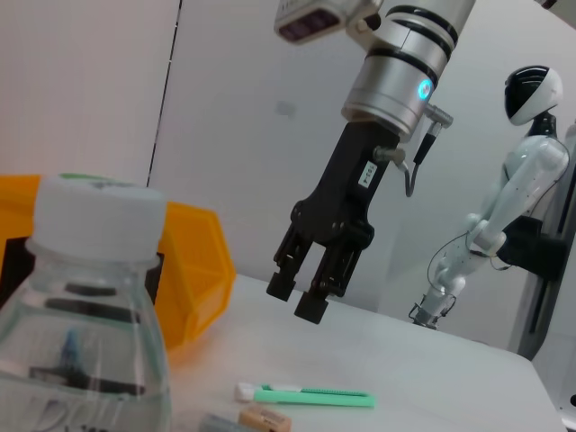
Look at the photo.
<question>the point at <307, 258> vs the point at <170, 242>, which is further away</question>
<answer>the point at <307, 258></answer>
<question>In this picture, how far from the camera is the point at <566, 139>? (in mm)</question>
<answer>~1932 mm</answer>
<question>please estimate depth for the point at <507, 208>
(in mm)</question>
<answer>~1779 mm</answer>
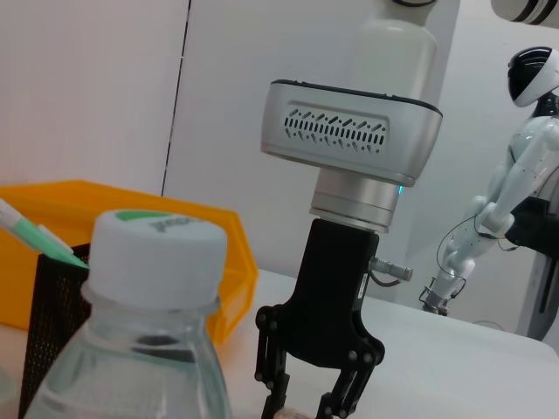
<question>the point at <273, 336> vs the point at <445, 378>, which is further away</question>
<answer>the point at <445, 378></answer>
<question>In this picture, how far from the camera is the point at <481, 193>? (in mm)</question>
<answer>~2409 mm</answer>
<question>please estimate depth for the point at <241, 380>
(in mm)</question>
<answer>~447 mm</answer>
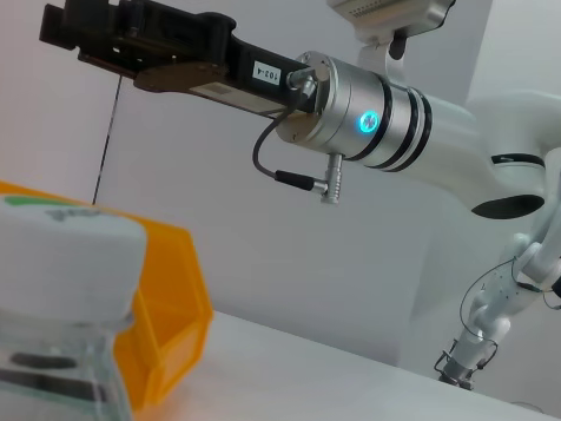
<question>the point at <64, 255> vs the point at <283, 376>, which is further away</question>
<answer>the point at <283, 376></answer>
<question>In this picture, how far from the camera is the point at <395, 191>? (in mm)</question>
<answer>~811 mm</answer>
<question>please estimate depth for the point at <147, 277>
(in mm)</question>
<answer>~560 mm</answer>
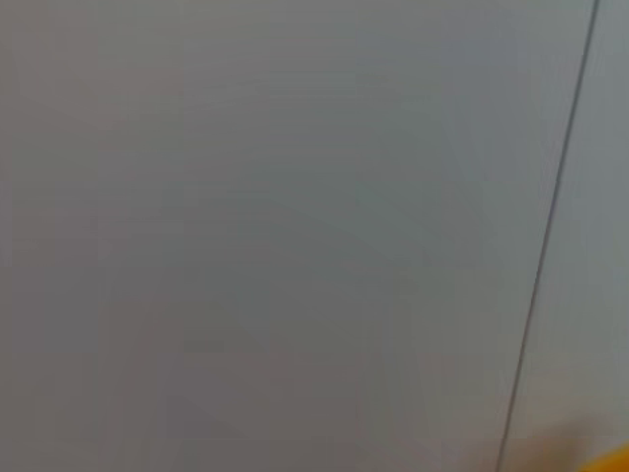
<question>the point at <6, 287> vs the point at <356, 244>, which is further away</question>
<answer>the point at <356, 244></answer>
<question>In this picture, how far from the camera is the point at <484, 12>? (in mm)</question>
<answer>~351 mm</answer>
<question>please estimate depth for the point at <577, 240>
(in mm)</question>
<answer>~446 mm</answer>
